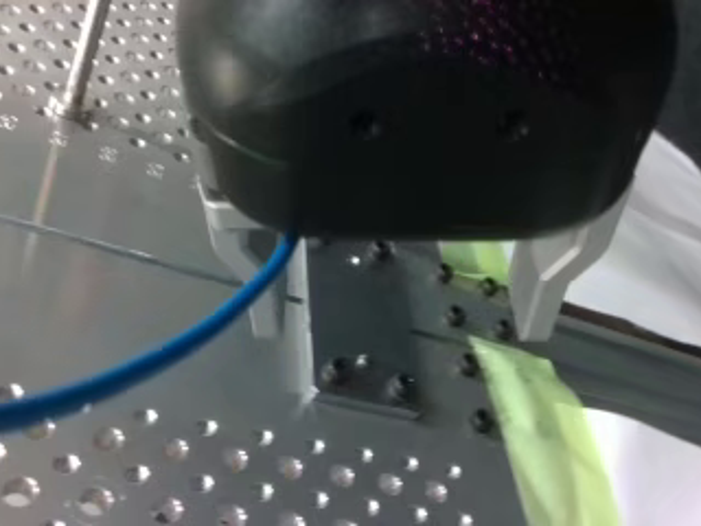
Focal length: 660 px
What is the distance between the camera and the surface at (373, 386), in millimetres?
It's 262 millimetres away.

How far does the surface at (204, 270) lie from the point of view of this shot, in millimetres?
Somewhere near 268 millimetres.

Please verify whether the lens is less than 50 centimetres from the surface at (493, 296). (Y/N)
Y

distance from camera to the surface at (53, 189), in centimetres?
Close to 25.9 centimetres.

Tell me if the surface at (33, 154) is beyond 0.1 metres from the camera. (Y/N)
Y

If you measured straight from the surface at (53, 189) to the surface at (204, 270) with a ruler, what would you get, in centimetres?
Just about 6.5 centimetres.

